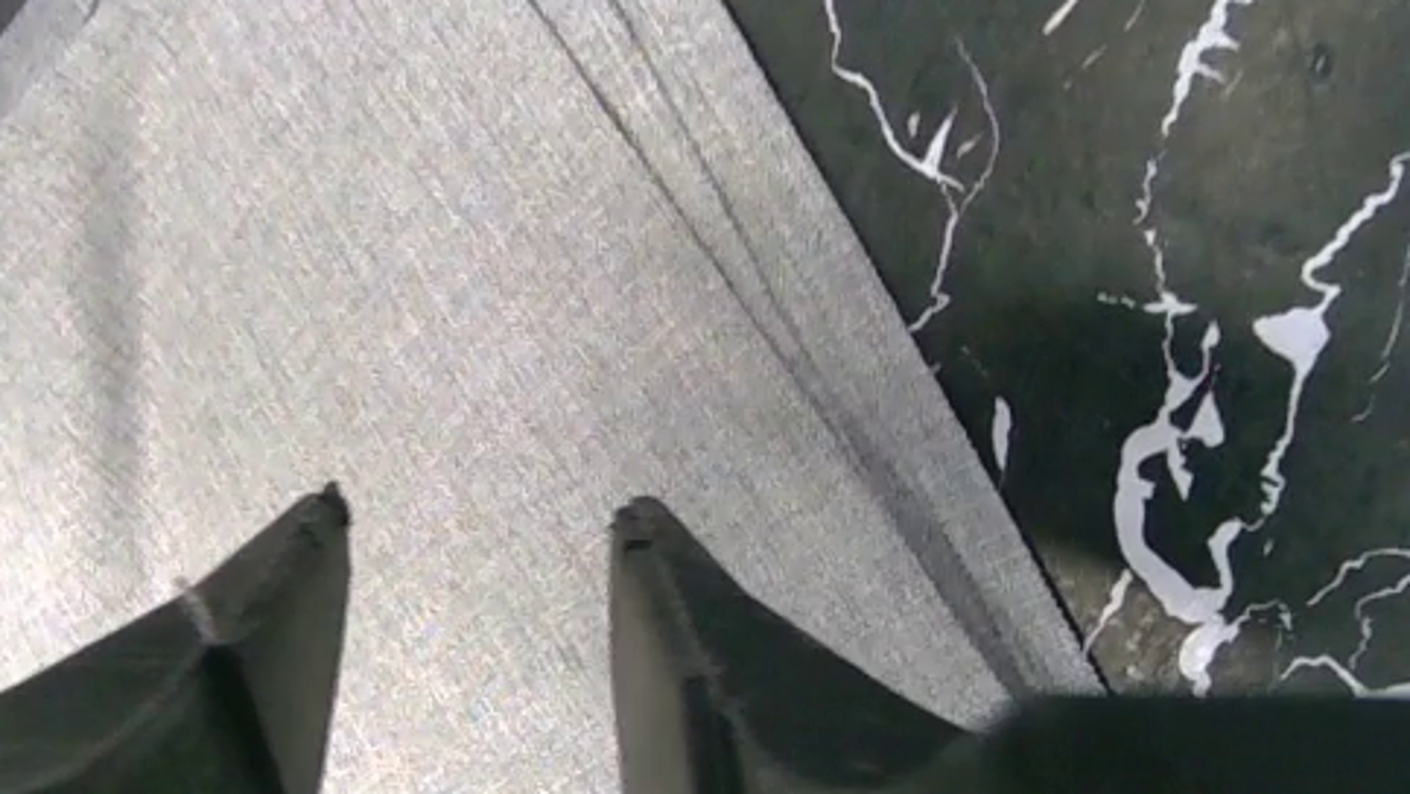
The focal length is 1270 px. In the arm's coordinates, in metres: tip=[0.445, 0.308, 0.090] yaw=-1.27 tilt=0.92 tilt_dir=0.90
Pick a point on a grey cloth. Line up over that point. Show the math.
Grey cloth: at (366, 199)
Where the gripper would land: (731, 428)
Offset right in the image ≈ -0.077 m
Offset up in the image ≈ 0.036 m
Image right, in the arm's axes = (cos(yaw), sin(yaw)) = (cos(-1.27), sin(-1.27)) = (0.296, -0.955)
Image up, in the arm's axes = (-sin(yaw), cos(yaw)) = (0.955, 0.296)
Move = offset right * image right + offset up * image up = -0.077 * (0.296, -0.955) + 0.036 * (0.955, 0.296) = (0.012, 0.084) m
Goal = tip + move = (0.445, 0.308) + (0.012, 0.084) = (0.457, 0.392) m
Length of the move = sqrt(0.012^2 + 0.084^2) = 0.085 m
Lined up to begin with (within 0.02 m)? 0.085 >= 0.02, so no
